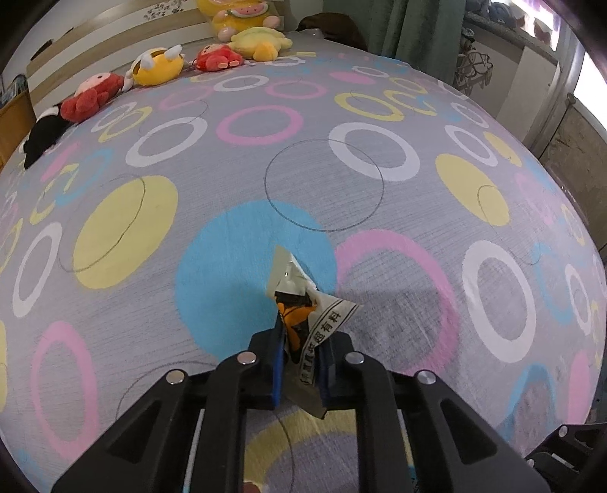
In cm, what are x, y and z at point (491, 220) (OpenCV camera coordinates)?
(19.6, -3.5, 17.8)

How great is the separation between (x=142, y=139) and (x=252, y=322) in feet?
0.882

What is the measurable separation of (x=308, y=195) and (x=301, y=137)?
3.41 inches

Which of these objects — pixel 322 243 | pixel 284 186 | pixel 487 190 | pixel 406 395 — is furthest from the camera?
pixel 487 190

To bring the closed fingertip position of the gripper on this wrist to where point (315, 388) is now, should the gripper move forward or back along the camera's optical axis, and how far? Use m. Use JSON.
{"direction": "back", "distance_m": 0.038}

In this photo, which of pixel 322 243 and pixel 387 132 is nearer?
pixel 322 243

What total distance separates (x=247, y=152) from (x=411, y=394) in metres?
0.213

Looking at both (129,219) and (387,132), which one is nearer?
(129,219)

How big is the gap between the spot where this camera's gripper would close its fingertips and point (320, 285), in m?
0.021

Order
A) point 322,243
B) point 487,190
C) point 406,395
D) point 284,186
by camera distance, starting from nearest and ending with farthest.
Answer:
point 406,395 < point 322,243 < point 284,186 < point 487,190

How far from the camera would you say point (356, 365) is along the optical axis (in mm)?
74

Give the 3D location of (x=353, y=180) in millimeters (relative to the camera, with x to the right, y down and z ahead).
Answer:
(44, -62, 184)

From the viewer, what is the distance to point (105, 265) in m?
0.126

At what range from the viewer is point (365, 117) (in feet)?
0.844

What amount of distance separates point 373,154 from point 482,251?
0.139m

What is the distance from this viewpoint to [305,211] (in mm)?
162

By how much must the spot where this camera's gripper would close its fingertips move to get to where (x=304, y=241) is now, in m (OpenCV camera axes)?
(0.002, -0.043, 0.018)

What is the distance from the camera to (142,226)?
0.480ft

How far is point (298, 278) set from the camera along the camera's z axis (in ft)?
0.368

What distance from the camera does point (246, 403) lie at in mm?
65

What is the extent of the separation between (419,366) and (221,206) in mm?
167

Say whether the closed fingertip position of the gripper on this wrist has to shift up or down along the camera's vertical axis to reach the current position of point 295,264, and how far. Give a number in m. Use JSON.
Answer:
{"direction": "up", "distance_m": 0.030}

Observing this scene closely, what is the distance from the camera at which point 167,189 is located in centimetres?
16.7

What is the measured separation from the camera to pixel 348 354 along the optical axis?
0.080 metres

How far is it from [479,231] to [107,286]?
307 millimetres

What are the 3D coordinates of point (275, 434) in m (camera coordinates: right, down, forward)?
(-0.013, 0.088, 0.089)

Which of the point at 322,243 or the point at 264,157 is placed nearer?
the point at 322,243
